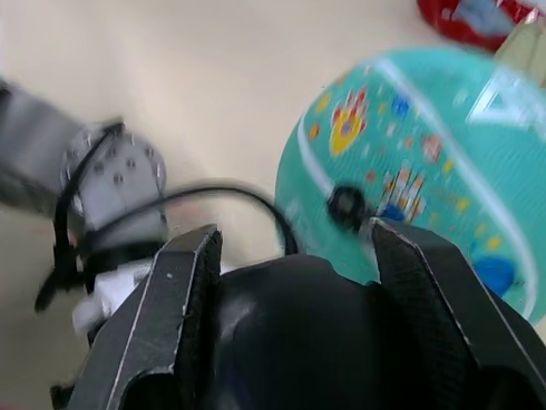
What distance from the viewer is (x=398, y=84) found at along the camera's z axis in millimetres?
207

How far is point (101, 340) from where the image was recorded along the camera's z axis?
6.1 centimetres

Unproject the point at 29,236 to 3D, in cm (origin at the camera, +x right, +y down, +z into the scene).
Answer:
(-16.6, 2.2, 28.3)

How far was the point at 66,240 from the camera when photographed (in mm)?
224

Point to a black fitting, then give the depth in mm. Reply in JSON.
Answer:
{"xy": [347, 208], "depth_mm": 197}

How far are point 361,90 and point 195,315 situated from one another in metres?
0.17

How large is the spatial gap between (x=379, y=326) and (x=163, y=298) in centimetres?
3.7

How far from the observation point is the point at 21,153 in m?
0.22

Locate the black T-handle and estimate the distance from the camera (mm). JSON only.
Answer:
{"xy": [305, 360], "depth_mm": 67}

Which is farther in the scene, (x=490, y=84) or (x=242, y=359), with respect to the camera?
(x=490, y=84)

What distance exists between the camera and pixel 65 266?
21.2 centimetres

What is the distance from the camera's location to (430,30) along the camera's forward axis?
2.219ft

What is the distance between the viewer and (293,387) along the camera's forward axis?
64 millimetres

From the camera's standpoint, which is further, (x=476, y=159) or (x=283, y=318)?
(x=476, y=159)

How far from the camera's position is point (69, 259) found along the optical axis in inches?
8.29

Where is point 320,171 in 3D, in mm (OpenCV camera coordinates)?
(22, -17, 211)

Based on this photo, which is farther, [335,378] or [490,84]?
[490,84]

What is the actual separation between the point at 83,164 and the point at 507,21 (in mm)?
672
